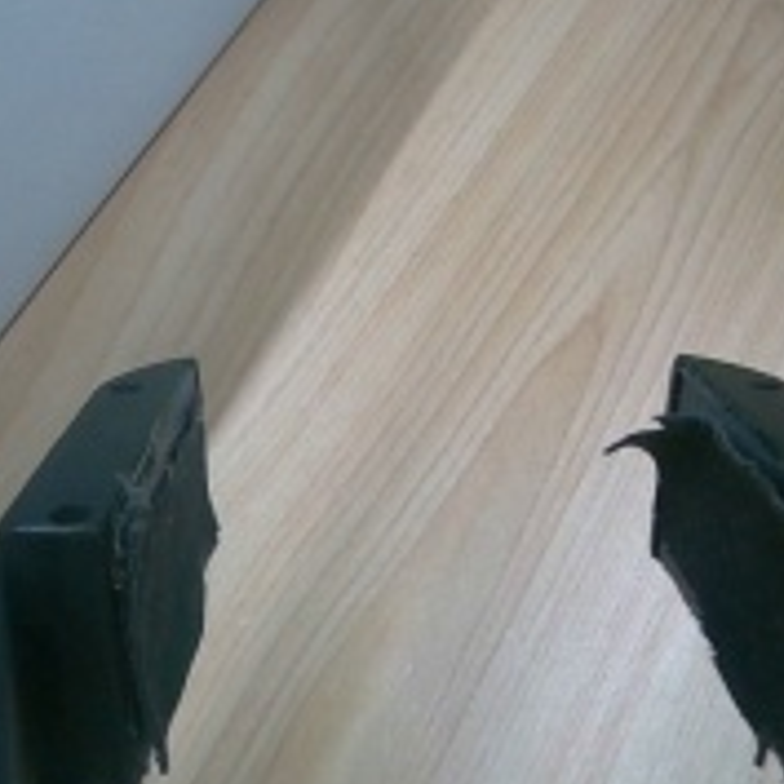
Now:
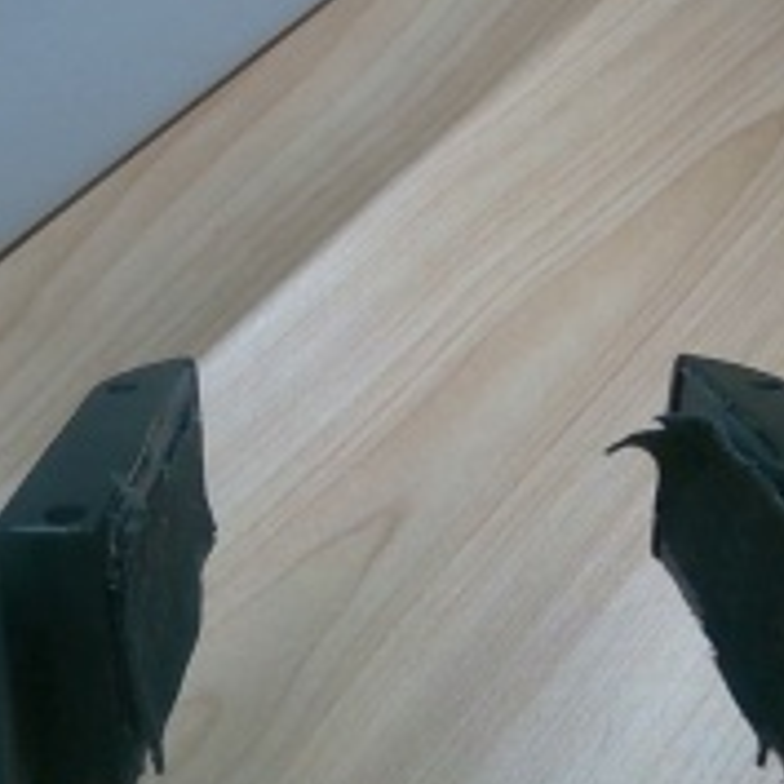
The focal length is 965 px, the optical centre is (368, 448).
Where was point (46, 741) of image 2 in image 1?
on the gripper
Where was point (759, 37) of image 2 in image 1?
[554, 217]
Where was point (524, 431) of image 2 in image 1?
out of view
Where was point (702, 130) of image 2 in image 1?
[507, 361]
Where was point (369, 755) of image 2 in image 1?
out of view
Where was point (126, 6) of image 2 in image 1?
out of view
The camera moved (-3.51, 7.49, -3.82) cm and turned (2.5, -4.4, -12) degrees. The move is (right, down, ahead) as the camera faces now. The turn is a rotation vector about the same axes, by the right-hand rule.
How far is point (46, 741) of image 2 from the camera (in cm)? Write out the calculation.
Match in image 1: it moves with the camera, so can't triangulate
Depth ≈ 8.0 cm
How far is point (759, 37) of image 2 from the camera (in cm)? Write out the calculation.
Match in image 1: (554, 217)
Lens distortion: small
With the camera's turn undone = (554, 217) rotated by (-2.5, 4.4, 12) degrees = (670, 309)
Disparity in y = 309 - 37 = 272 px
Pixels from centre = 309 - 448 = -139 px
Depth = (focal length * move down - pixels from centre * move ahead) / disparity = (965 * 7.49 - (-139) * (-3.82)) / 272 = (7227.85 - 530.98) / 272 = 6696.87 / 272 = 24.6 cm
